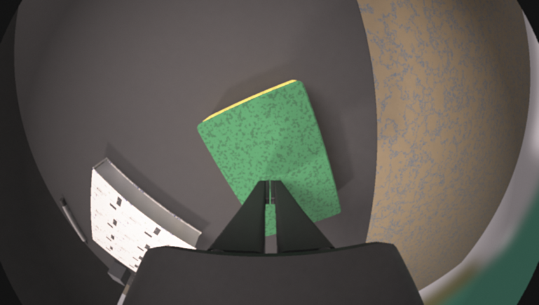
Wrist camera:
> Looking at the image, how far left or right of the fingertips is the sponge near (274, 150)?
3 mm right
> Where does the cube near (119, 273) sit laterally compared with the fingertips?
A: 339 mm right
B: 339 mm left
B
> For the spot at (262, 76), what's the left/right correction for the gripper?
5 mm left
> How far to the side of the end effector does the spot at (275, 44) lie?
4 mm right
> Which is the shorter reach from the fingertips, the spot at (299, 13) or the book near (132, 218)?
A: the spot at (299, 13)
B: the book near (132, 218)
A
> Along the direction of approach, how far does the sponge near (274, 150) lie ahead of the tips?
7 mm
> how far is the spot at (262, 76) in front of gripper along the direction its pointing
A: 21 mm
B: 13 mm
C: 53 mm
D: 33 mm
D
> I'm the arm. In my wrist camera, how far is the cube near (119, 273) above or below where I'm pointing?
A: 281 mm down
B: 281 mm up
A
